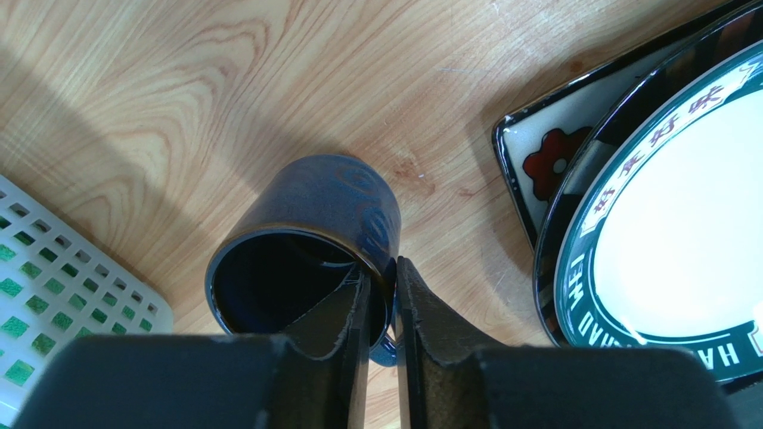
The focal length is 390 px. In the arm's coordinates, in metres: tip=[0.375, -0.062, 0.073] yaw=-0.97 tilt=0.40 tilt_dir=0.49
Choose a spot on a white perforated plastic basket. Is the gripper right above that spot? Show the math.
White perforated plastic basket: pixel (53, 295)
Going straight down, the gripper lands at: (380, 199)
Error right in the picture ≈ -0.136 m
Error up in the picture ≈ -0.016 m
Picture right, in the arm's axes = (cos(yaw), sin(yaw)) = (cos(-0.97), sin(-0.97)) = (0.565, -0.825)
Picture up, in the arm's axes = (-sin(yaw), cos(yaw)) = (0.825, 0.565)
Move = error right × picture right + error up × picture up = -0.136 × (0.565, -0.825) + (-0.016) × (0.825, 0.565) = (-0.090, 0.103) m
New position = tip + move = (0.375, -0.062) + (-0.090, 0.103) = (0.285, 0.041) m
Length of the move = √((-0.090)² + 0.103²) = 0.137 m
Lined up (within 0.02 m)? 0.137 ≥ 0.02, so no
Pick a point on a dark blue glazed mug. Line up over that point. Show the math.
Dark blue glazed mug: pixel (322, 205)
Going straight down, the gripper lands at: (380, 199)
Error right in the picture ≈ -0.022 m
Error up in the picture ≈ 0.030 m
Picture right, in the arm's axes = (cos(yaw), sin(yaw)) = (cos(-0.97), sin(-0.97)) = (0.565, -0.825)
Picture up, in the arm's axes = (-sin(yaw), cos(yaw)) = (0.825, 0.565)
Move = error right × picture right + error up × picture up = -0.022 × (0.565, -0.825) + 0.030 × (0.825, 0.565) = (0.012, 0.035) m
New position = tip + move = (0.375, -0.062) + (0.012, 0.035) = (0.387, -0.027) m
Length of the move = √(0.012² + 0.035²) = 0.037 m
Lined up to begin with (within 0.02 m)? 0.037 ≥ 0.02, so no
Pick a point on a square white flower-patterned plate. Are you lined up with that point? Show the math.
Square white flower-patterned plate: pixel (537, 152)
Going straight down, the gripper lands at: (380, 199)
Error right in the picture ≈ 0.072 m
Error up in the picture ≈ 0.031 m
Picture right, in the arm's axes = (cos(yaw), sin(yaw)) = (cos(-0.97), sin(-0.97)) = (0.565, -0.825)
Picture up, in the arm's axes = (-sin(yaw), cos(yaw)) = (0.825, 0.565)
Move = error right × picture right + error up × picture up = 0.072 × (0.565, -0.825) + 0.031 × (0.825, 0.565) = (0.066, -0.042) m
New position = tip + move = (0.375, -0.062) + (0.066, -0.042) = (0.441, -0.104) m
Length of the move = √(0.066² + (-0.042)²) = 0.078 m
Lined up (within 0.02 m)? 0.078 ≥ 0.02, so no
